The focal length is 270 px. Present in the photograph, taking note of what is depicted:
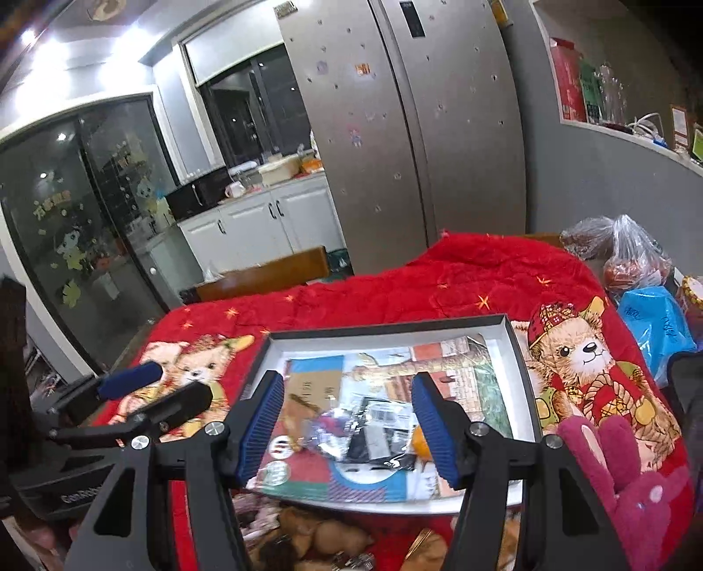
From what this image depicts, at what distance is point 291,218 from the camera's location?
1641 millimetres

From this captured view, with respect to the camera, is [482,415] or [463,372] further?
[463,372]

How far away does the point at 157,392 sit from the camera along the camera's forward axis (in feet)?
1.21

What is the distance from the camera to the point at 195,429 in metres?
0.29

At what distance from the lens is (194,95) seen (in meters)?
1.41

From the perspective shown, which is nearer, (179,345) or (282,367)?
(282,367)

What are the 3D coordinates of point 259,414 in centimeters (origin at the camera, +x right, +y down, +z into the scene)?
(-3.1, 4.0, 8.7)

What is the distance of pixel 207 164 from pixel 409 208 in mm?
1716

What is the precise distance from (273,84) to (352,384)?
2.15m

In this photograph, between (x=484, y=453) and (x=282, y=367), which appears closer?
(x=484, y=453)

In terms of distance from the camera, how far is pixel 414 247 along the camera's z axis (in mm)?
1222

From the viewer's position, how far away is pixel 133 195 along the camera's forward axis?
1418mm

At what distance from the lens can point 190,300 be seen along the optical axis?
0.66 metres

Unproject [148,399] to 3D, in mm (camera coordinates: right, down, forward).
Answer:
(-345, 167, 356)

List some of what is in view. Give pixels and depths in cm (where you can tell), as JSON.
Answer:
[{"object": "clear plastic packet", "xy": [347, 431]}, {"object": "red bear-print blanket", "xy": [483, 272], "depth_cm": 39.1}, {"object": "pink plush rabbit", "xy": [623, 474]}]

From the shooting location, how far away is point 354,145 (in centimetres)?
96.8

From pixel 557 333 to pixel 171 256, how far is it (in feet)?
7.87

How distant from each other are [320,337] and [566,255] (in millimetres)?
430
